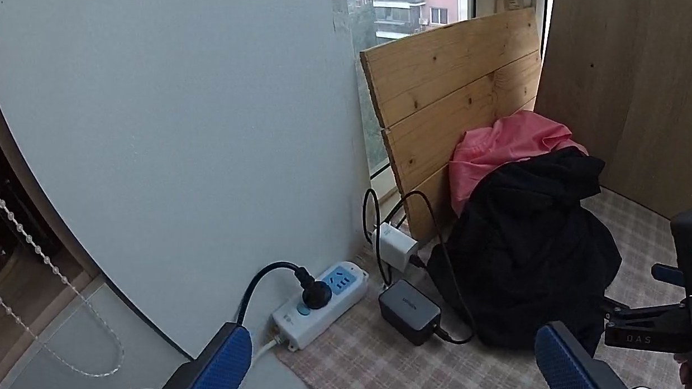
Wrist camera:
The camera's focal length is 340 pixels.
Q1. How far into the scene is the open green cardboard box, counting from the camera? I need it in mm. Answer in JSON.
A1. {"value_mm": null}

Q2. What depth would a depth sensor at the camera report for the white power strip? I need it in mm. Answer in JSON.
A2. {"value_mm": 355}

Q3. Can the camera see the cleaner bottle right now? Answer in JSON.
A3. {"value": false}

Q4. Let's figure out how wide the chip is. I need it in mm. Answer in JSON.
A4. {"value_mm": null}

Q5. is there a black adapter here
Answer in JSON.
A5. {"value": true}

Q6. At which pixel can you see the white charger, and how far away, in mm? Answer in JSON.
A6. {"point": [396, 247], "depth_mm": 407}

